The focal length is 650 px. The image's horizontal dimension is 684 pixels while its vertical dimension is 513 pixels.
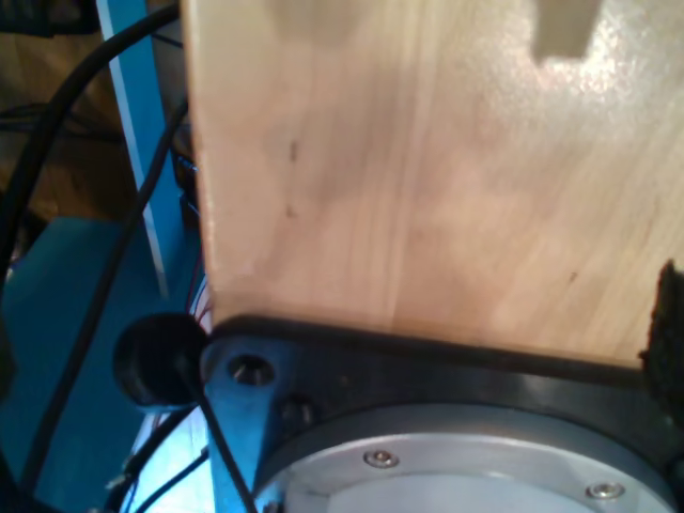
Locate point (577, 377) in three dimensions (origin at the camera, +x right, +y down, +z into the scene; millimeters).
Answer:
(55, 27, 150)

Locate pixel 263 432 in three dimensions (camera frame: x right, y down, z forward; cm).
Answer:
(-2.0, 4.6, 17.5)

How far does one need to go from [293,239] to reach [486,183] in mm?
42

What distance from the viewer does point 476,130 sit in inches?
4.59

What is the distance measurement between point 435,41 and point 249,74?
32 millimetres

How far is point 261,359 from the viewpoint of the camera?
15.5 centimetres

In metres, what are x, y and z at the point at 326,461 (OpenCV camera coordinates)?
(-0.003, 0.049, 0.159)

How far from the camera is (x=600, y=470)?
0.15m

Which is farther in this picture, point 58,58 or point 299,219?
point 58,58

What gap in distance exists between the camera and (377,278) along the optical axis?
14.2 centimetres

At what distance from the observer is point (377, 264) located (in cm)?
14.0

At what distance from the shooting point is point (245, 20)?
0.356ft

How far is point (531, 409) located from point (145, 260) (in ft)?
3.46

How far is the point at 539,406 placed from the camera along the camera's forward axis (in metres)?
0.15

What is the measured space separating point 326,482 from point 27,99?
115.1cm

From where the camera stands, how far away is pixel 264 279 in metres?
0.15

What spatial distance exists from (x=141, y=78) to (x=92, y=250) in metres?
0.39

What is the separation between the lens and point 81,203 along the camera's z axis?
4.082 feet

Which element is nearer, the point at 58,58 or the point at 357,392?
the point at 357,392

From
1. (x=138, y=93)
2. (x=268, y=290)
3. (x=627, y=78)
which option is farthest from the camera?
(x=138, y=93)

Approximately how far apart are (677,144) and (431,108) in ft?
0.14

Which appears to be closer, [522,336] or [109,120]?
[522,336]

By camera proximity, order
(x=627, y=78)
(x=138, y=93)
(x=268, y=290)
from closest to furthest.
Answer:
1. (x=627, y=78)
2. (x=268, y=290)
3. (x=138, y=93)
